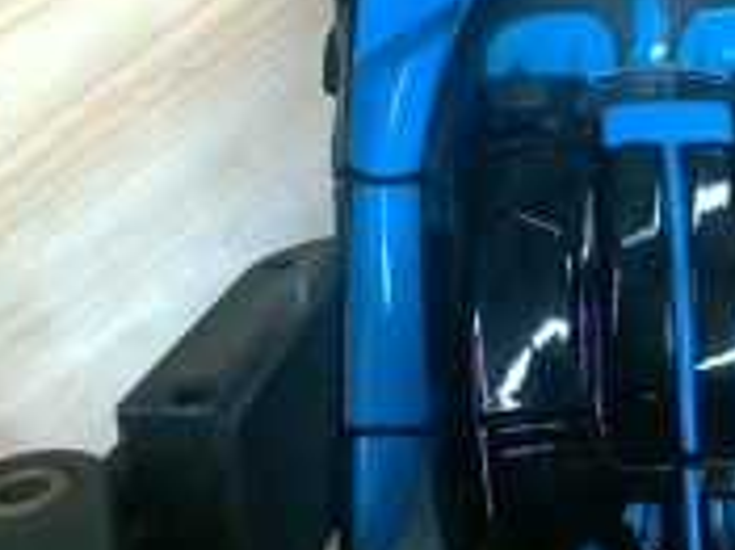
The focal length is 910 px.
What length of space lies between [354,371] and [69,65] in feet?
0.313

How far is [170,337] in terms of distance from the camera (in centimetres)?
14.6

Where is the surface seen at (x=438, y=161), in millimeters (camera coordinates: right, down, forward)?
(7, -11, 88)

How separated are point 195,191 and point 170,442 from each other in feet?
0.274

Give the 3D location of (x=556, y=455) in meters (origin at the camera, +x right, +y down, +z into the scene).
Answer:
(0.016, 0.015, 0.076)

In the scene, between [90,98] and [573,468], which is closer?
[573,468]

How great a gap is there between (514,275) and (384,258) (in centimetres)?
1.3

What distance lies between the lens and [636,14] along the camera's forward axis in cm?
8.4

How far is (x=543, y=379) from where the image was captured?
78mm

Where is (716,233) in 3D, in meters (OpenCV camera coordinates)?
(0.030, -0.004, 0.076)

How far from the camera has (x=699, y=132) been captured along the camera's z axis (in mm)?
78

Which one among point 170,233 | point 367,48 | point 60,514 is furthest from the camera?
point 170,233

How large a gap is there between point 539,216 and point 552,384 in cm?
1.5

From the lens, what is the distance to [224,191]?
148mm

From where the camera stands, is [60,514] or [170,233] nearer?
[60,514]

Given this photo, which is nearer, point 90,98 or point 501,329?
point 501,329

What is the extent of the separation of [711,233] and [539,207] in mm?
16

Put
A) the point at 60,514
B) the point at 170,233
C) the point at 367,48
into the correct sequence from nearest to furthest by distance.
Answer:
the point at 60,514
the point at 367,48
the point at 170,233

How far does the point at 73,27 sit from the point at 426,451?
108mm

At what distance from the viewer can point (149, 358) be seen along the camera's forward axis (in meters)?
0.146

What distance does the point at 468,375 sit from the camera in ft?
0.264

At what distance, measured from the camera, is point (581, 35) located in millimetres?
85

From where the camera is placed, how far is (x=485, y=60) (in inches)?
3.45
